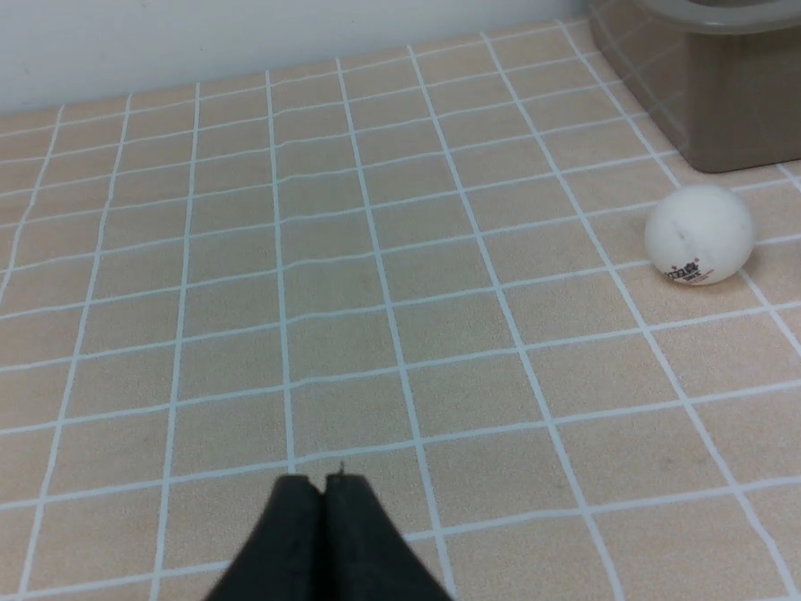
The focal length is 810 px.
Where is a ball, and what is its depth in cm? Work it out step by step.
Location: (699, 226)
Edge pixels: (677, 190), (722, 280)
Span in the image = √((722 - 677)² + (280 - 190)²) = 101 px
Actual span ≈ 3.9 cm
Distance = focal length × actual span / span in the image = 810 × 3.9 / 101 = 31.3 cm
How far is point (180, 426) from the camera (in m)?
0.325
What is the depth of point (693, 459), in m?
0.274
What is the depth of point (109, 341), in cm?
37.1
